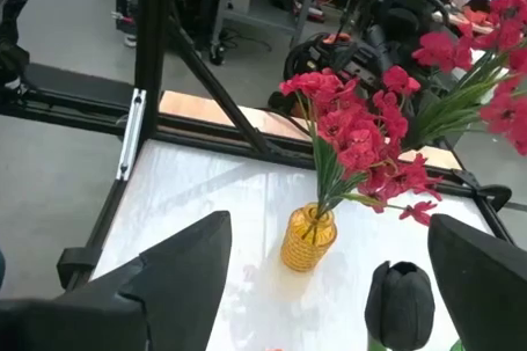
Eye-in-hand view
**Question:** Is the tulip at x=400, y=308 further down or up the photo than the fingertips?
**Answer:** down

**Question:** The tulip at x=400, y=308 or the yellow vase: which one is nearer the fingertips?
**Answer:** the tulip

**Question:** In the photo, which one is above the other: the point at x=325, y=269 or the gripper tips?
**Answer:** the gripper tips

